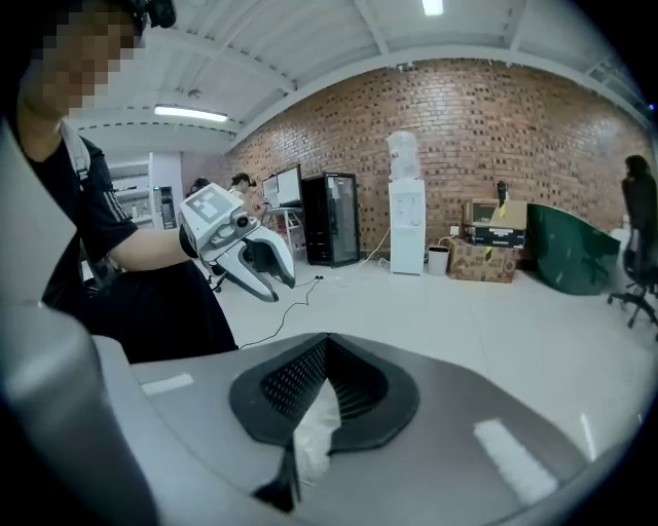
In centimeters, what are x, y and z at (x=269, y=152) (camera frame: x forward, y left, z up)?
(229.3, 102.3, 182.7)

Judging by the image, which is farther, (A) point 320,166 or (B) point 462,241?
(A) point 320,166

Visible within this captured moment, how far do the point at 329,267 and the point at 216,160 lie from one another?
361.4cm

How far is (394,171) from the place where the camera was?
123.0 centimetres

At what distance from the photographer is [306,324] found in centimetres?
86.3

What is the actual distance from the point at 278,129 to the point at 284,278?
2.963 metres

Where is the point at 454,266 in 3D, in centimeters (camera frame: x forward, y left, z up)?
(112.3, -108.6, -7.6)

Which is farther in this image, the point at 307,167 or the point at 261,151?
the point at 261,151

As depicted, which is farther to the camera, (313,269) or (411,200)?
(313,269)

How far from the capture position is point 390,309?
0.903 meters

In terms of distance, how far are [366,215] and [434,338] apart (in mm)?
1525

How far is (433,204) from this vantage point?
1.415m

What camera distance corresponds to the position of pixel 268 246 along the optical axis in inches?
9.29

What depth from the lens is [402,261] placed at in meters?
1.365

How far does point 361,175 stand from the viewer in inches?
67.40

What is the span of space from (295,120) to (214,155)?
2250 millimetres

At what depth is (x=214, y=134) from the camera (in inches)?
96.51
